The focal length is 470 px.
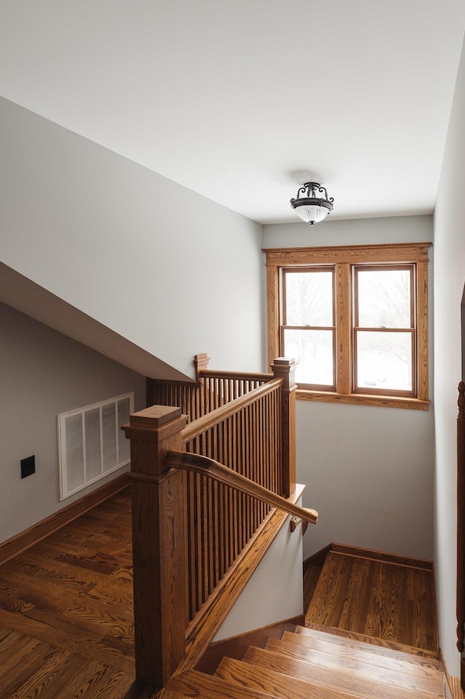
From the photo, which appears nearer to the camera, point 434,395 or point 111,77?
point 111,77

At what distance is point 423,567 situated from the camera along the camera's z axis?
470cm

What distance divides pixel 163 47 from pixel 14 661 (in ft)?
7.81

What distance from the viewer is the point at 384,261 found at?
4.77 metres

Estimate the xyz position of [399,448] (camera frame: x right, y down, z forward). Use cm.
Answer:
(169, 100, 478)

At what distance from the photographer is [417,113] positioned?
226 cm

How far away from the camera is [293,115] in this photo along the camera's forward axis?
229 cm

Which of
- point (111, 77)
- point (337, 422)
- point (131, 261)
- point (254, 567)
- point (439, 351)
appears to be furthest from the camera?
point (337, 422)

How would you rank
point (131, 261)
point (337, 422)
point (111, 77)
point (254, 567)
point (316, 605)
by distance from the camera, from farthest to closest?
1. point (337, 422)
2. point (316, 605)
3. point (131, 261)
4. point (254, 567)
5. point (111, 77)

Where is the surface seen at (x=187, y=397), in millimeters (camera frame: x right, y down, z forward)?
(-356, 378, 3767)

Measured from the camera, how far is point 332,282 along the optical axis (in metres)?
5.09

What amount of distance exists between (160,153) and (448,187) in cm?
163

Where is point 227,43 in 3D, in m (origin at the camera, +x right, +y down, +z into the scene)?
(-0.02, -1.09, 1.69)

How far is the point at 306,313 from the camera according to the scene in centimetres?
527

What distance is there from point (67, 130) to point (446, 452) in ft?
8.97

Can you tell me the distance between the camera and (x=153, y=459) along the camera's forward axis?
5.16ft

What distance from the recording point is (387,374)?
4965mm

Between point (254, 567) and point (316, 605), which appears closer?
point (254, 567)

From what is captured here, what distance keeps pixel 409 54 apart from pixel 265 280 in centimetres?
359

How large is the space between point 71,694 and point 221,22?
2.34 meters

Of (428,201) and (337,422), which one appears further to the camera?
(337,422)

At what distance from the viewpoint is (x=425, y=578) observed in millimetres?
4573

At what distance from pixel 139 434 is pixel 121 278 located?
4.76 feet
